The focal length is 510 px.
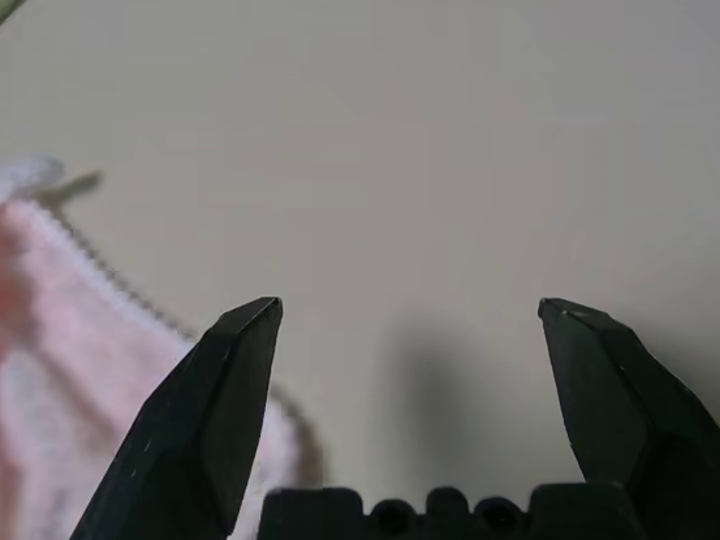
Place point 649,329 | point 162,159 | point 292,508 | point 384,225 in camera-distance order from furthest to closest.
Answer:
point 162,159 → point 384,225 → point 649,329 → point 292,508

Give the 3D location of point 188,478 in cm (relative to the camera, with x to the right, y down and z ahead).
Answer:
(-2.6, 3.2, 7.7)

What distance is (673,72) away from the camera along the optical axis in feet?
0.632

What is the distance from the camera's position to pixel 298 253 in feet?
0.689

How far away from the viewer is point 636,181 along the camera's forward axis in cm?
17.9

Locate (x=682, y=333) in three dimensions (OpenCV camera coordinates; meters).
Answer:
(0.097, 0.019, 0.153)

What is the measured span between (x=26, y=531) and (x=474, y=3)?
29.3 cm

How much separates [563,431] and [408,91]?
0.155m

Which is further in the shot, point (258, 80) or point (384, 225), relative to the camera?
point (258, 80)

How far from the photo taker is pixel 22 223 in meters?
0.262

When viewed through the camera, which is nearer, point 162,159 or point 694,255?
point 694,255

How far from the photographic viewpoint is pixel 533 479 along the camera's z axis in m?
0.148

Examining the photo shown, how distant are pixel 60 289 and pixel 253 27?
17.4cm

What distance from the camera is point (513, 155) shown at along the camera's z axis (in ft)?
0.651

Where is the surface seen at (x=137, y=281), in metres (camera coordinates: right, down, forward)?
(-0.100, 0.005, 0.229)

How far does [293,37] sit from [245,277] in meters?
0.142

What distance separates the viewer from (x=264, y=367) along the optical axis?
0.370 feet

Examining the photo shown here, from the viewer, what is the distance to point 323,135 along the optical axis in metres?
0.235

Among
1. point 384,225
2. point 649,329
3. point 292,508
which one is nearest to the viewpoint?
point 292,508

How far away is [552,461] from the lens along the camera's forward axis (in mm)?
149

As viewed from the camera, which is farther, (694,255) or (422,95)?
(422,95)

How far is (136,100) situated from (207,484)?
272 millimetres

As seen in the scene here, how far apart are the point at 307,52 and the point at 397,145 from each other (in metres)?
0.086
